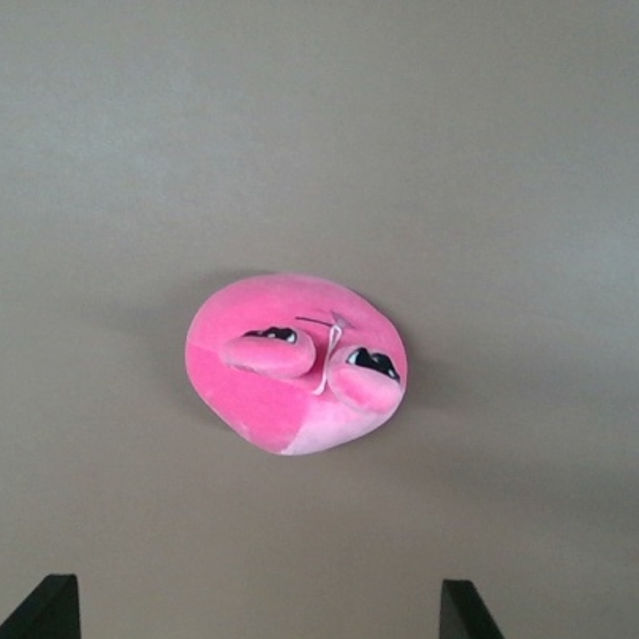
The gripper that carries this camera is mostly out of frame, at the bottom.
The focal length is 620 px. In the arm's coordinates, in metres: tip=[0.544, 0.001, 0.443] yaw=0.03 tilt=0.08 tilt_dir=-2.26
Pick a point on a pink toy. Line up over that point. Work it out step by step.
Pink toy: at (294, 380)
Going straight down, the gripper lands at: (305, 411)
Error right in the picture: about -0.006 m
Error up in the picture: about 0.025 m
Picture right, in the arm's axes = (cos(yaw), sin(yaw)) = (cos(0.03), sin(0.03)) = (1.000, 0.030)
Picture up, in the arm's axes = (-sin(yaw), cos(yaw)) = (-0.030, 1.000)
Move = error right * picture right + error up * picture up = -0.006 * (1.000, 0.030) + 0.025 * (-0.030, 1.000) = (-0.007, 0.025) m
Target = tip + move = (0.544, 0.001) + (-0.007, 0.025) = (0.537, 0.026) m
Length of the move = sqrt((-0.007)^2 + 0.025^2) = 0.026 m
Lined up before moving (within 0.02 m)? 0.026 >= 0.02, so no
